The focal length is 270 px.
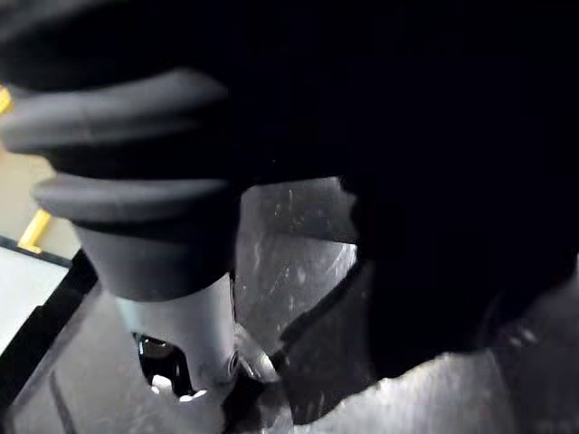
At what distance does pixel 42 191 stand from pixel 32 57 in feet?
0.116

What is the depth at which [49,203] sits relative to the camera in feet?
0.208

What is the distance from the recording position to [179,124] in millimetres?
58

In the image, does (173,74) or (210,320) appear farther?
(210,320)

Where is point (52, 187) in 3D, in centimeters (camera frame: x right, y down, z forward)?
(-5.3, -0.9, 6.3)

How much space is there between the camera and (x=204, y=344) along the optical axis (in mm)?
92

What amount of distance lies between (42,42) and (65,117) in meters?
0.028

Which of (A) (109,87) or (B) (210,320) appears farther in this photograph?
(B) (210,320)

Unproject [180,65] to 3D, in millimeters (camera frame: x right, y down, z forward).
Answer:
(-20, -32, 55)

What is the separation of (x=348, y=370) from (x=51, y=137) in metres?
0.128

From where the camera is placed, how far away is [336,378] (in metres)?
0.119

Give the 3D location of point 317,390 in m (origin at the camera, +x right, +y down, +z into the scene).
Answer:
(0.015, 0.071, 0.119)

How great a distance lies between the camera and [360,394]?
0.115 meters

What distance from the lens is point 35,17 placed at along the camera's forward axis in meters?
0.060

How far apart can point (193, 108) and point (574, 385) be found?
19.7 centimetres

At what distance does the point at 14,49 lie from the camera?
66 mm

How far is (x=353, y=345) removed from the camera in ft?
0.418

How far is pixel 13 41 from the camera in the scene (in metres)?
0.064

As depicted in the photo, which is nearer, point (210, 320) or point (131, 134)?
point (131, 134)
